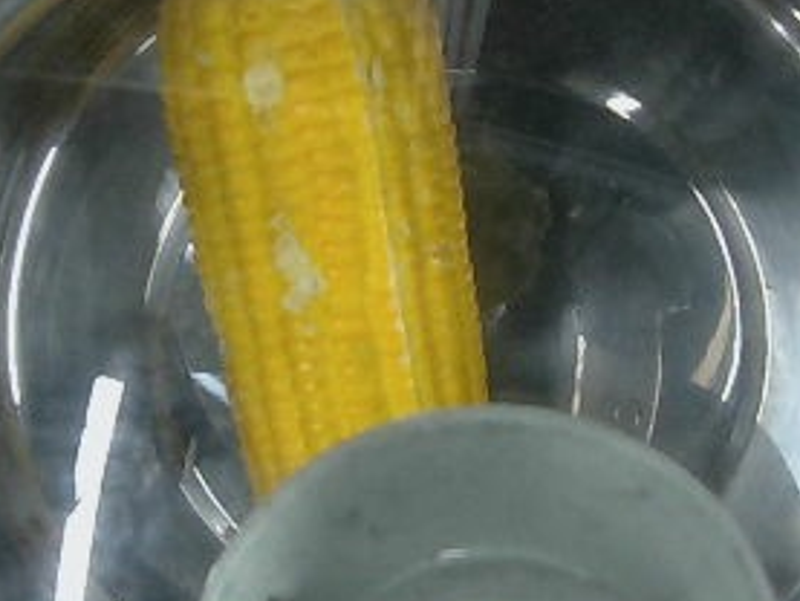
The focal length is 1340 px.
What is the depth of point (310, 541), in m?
0.148
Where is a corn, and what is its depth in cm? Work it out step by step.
Pixel: (307, 105)
Edges: (194, 235), (457, 180)
Size in pixels = √((457 - 194)² + (235 - 180)²) = 269 px
True size ≈ 4.8 cm
Depth = focal length × true size / size in pixels = 1340 × 4.8 / 269 = 23.9 cm
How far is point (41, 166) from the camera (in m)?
0.231
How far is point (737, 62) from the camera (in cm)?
25.0
